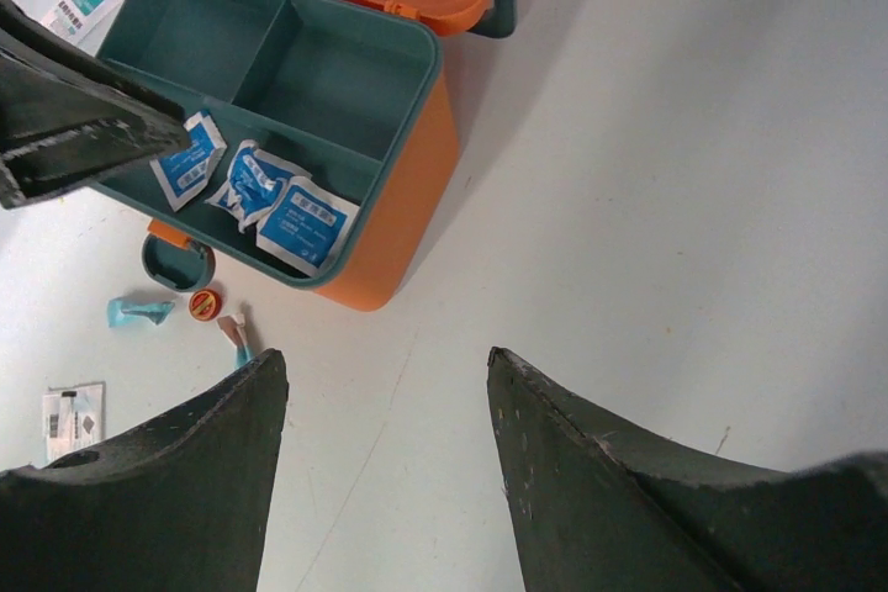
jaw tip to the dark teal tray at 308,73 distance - 23.7 cm
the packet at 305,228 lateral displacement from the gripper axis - left: 4.5 cm
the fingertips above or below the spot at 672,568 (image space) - above
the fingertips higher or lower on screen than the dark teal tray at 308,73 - lower
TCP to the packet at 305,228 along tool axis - 13.3 cm
